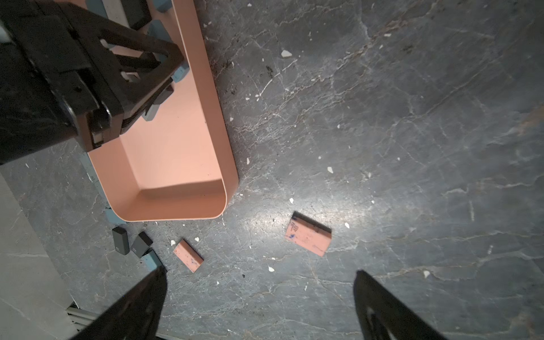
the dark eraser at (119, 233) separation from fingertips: 34.6 centimeters
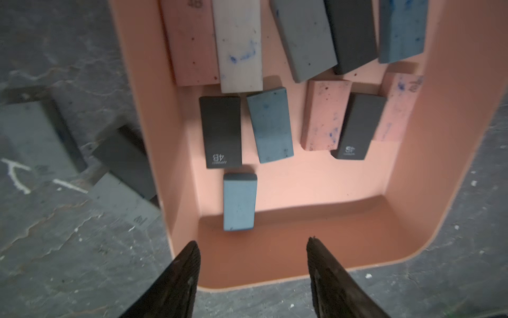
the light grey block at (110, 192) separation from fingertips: 10.2 centimeters
